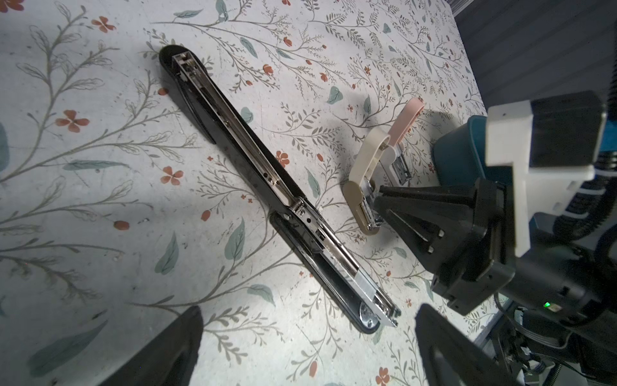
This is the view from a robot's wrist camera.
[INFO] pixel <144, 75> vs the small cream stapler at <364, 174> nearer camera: pixel <144, 75>
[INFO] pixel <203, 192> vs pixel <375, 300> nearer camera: pixel <203, 192>
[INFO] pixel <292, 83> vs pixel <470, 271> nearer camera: pixel <470, 271>
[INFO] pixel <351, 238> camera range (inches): 9.3
